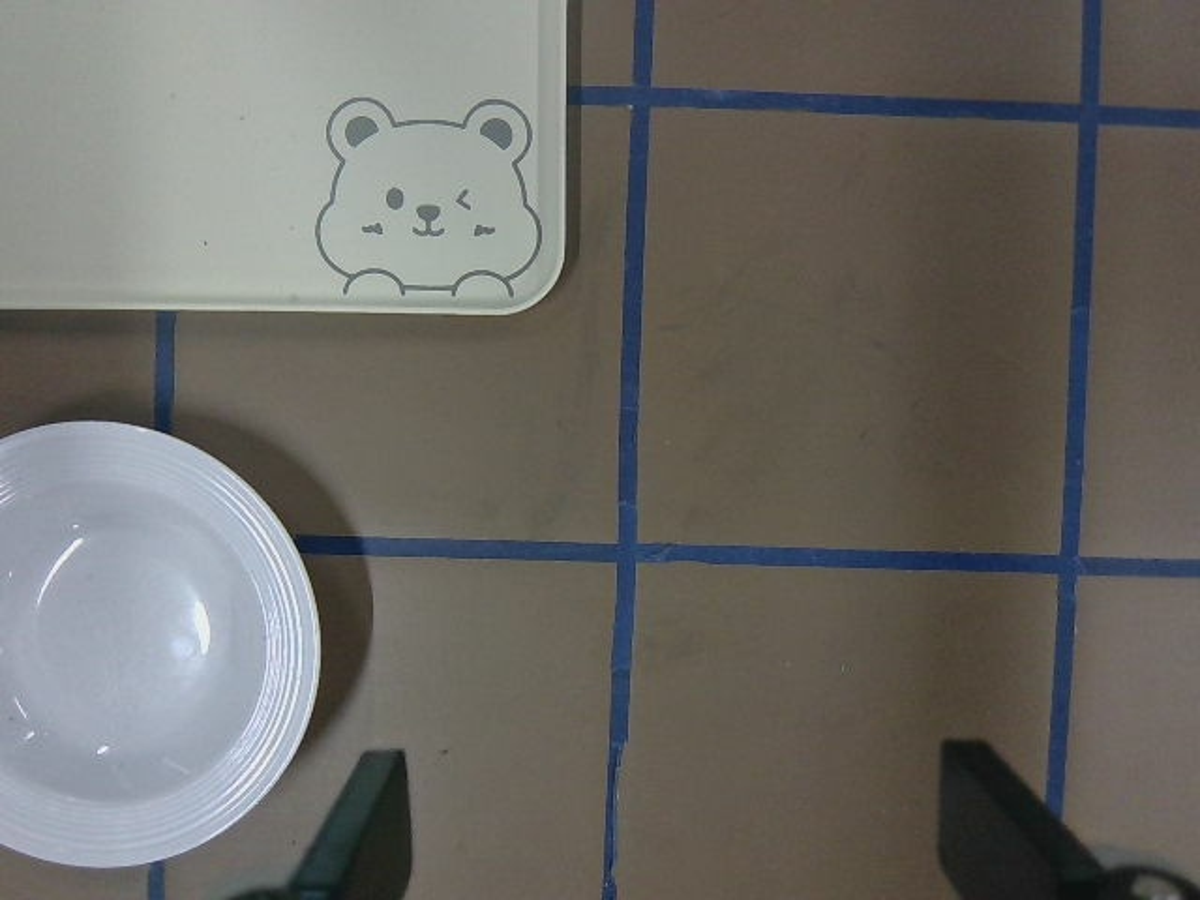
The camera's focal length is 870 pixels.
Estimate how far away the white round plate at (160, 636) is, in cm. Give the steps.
Actual span ≈ 21.3 cm
Edges: (159, 434), (159, 857)
Apparent span = 857 - 434 = 423 px
Depth = focal length * actual span / apparent span = 870 * 21.3 / 423 = 43.8 cm
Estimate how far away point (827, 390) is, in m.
0.455
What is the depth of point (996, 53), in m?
0.450
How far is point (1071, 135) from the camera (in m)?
0.452
